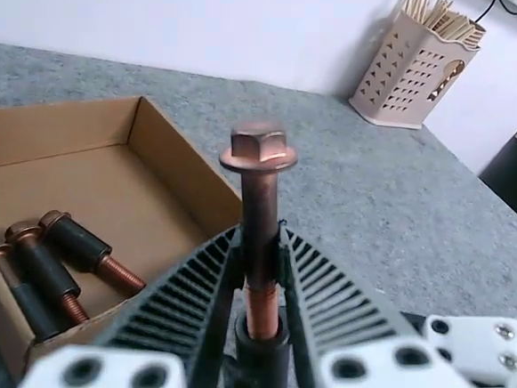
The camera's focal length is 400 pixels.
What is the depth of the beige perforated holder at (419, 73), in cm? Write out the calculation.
Real size ~ 15.1 cm
Edges: (385, 125), (436, 35)
Size in the image = sqrt((436 - 385)**2 + (125 - 35)**2) = 103 px
Distance from the camera = focal length * real size / size in the image = 400 * 15.1 / 103 = 58.6 cm
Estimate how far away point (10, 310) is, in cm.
18.0
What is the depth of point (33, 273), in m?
0.23
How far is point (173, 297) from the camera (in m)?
0.10
